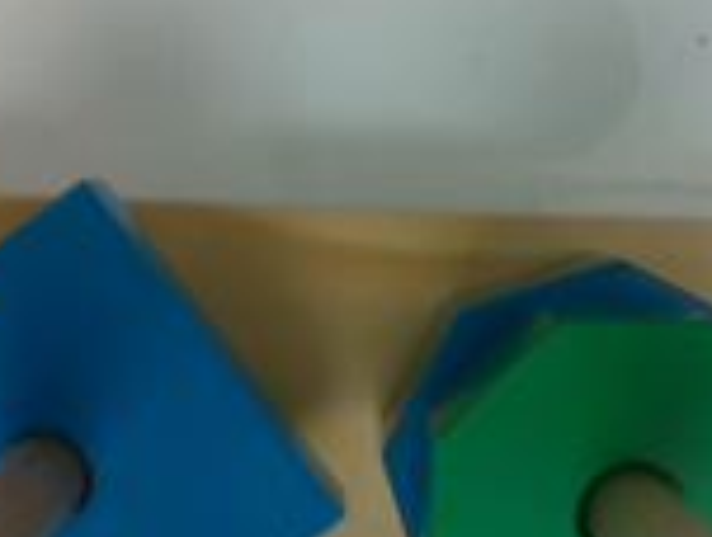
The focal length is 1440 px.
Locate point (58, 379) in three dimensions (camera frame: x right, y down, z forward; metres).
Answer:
(-0.047, 0.018, 0.235)

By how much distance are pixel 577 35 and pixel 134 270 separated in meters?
0.107

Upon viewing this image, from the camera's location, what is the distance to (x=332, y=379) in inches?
10.74

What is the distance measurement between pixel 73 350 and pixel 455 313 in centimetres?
6.5

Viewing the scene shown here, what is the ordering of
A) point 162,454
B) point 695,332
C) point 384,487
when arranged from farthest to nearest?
point 384,487 > point 162,454 > point 695,332

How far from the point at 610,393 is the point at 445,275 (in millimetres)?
77

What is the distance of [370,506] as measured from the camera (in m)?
0.274

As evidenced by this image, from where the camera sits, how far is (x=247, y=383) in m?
0.237

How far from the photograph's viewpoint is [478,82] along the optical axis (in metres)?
0.288

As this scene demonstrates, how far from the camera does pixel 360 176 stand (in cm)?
28.9

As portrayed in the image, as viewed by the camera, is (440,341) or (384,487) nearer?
(440,341)

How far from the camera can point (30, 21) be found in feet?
0.946

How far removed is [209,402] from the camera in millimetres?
235

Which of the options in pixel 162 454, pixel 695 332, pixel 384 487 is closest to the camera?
pixel 695 332

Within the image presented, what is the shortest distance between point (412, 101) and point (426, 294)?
4.2 cm

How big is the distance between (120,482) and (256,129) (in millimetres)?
83

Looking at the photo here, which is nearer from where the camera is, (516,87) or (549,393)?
(549,393)

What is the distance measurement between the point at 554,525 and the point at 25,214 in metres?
0.120

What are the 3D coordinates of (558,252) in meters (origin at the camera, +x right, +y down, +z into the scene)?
(0.038, -0.003, 0.272)

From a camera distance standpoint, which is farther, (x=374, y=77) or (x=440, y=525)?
(x=374, y=77)

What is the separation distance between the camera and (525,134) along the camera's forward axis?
0.948ft

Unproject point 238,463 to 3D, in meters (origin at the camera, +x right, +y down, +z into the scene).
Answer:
(-0.019, 0.032, 0.236)

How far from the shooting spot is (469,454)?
0.655 feet
